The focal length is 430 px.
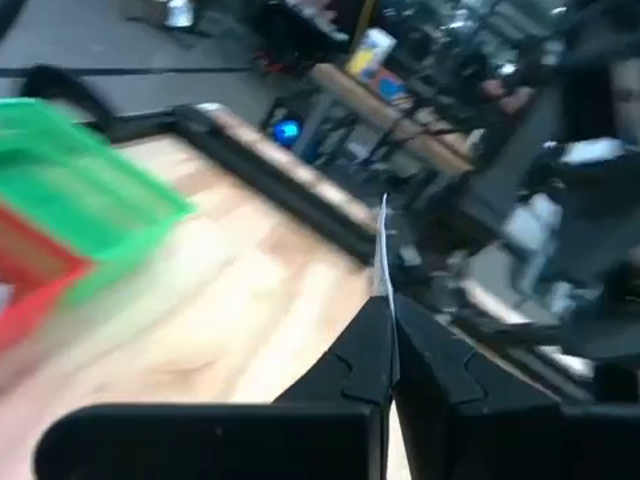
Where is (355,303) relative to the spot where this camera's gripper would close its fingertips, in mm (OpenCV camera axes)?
(22, 49, 364)

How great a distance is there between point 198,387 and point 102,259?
103 mm

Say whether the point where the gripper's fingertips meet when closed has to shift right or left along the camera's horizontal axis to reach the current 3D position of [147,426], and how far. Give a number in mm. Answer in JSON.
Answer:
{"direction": "left", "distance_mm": 32}

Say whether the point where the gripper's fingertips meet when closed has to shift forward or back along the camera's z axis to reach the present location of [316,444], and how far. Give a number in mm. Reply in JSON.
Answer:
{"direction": "back", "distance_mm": 73}

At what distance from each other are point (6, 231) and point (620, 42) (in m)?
0.323

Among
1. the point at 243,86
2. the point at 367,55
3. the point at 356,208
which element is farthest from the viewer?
the point at 243,86

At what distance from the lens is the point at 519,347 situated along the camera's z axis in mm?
547

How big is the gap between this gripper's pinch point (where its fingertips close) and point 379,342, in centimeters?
3.1

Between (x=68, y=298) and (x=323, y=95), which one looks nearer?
(x=68, y=298)

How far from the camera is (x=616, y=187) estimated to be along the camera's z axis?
0.507 feet

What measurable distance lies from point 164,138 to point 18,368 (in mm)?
355

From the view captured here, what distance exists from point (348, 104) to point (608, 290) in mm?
1641

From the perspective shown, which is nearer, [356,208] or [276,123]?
[356,208]

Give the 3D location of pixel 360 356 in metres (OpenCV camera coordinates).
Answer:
(0.007, 0.020, 0.072)

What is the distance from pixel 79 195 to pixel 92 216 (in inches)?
0.81

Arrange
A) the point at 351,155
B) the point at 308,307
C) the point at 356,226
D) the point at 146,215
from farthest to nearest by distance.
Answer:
the point at 351,155
the point at 356,226
the point at 308,307
the point at 146,215

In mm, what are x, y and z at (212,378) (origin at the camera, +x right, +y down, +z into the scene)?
(-73, 95, 303)

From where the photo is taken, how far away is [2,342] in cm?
23.2

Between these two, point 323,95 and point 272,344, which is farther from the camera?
point 323,95

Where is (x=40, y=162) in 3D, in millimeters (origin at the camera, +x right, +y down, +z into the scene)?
(-224, -63, 363)

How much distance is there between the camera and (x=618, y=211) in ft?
0.503

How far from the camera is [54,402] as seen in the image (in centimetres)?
23.9

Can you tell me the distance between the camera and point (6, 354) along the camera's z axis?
0.811ft

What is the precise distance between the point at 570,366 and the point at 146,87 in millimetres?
2740

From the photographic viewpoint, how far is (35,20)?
8.797 feet

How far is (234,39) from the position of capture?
4423 mm

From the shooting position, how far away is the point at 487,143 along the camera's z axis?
490 mm
